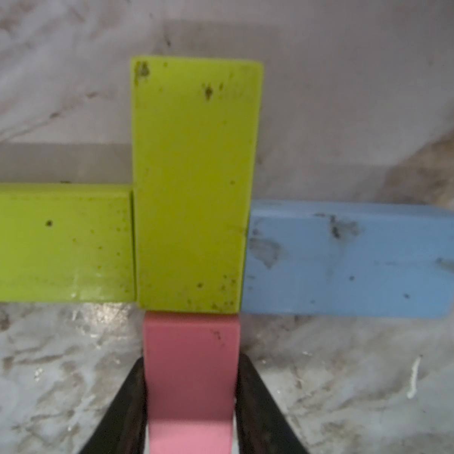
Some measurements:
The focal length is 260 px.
Across and up/down, how far is the pink brick at (192,365) from where the TCP is pointing?
Left 0.1cm, up 1.9cm
